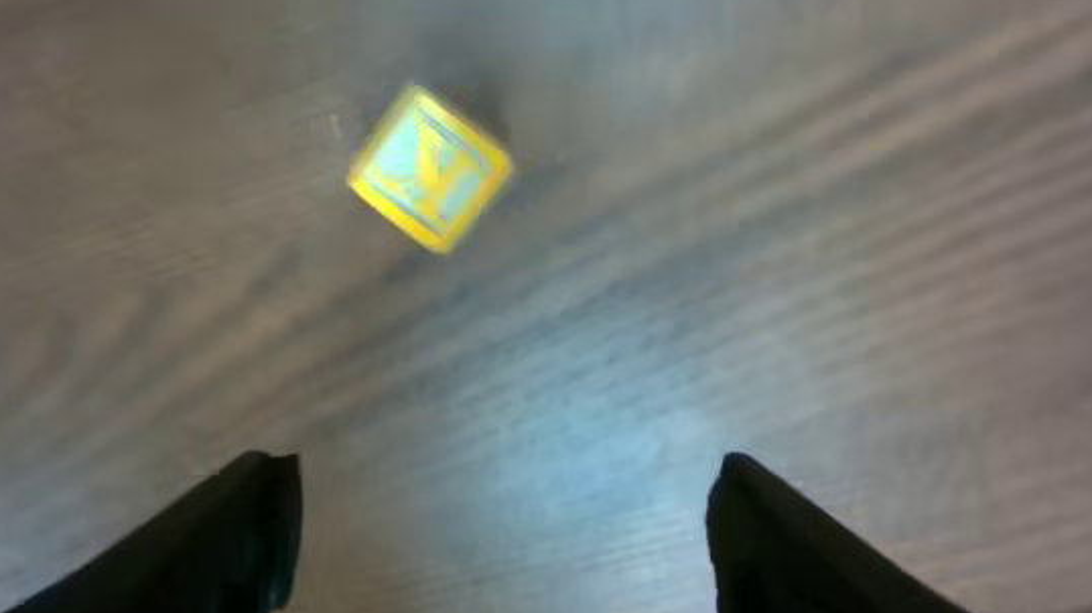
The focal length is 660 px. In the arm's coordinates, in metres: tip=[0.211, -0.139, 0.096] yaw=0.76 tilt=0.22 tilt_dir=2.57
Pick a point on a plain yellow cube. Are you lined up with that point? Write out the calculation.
Plain yellow cube: at (431, 169)
Where the gripper would land: (497, 286)
Error right in the picture ~ -0.015 m
Error up in the picture ~ 0.038 m
Picture right, in the arm's axes = (cos(yaw), sin(yaw)) = (cos(0.76), sin(0.76)) = (0.725, 0.689)
Picture up, in the arm's axes = (-sin(yaw), cos(yaw)) = (-0.689, 0.725)
Move = error right * picture right + error up * picture up = -0.015 * (0.725, 0.689) + 0.038 * (-0.689, 0.725) = (-0.037, 0.017) m
New position = tip + move = (0.211, -0.139) + (-0.037, 0.017) = (0.174, -0.122) m
Length of the move = sqrt((-0.037)**2 + 0.017**2) = 0.041 m
Lined up (within 0.02 m)? 0.041 >= 0.02, so no
